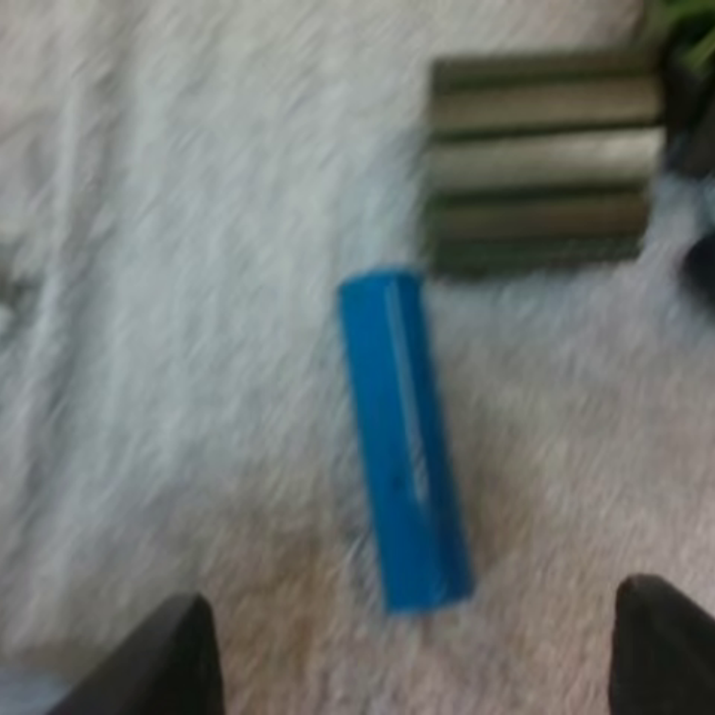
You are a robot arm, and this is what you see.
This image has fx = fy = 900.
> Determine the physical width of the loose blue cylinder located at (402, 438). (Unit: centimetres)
Somewhere near 1.6 centimeters.
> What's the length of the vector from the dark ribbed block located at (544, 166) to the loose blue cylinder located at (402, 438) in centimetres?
About 5.6 centimeters, straight-line.
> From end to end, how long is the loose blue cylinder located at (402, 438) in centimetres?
I'd guess 6.6 centimeters.
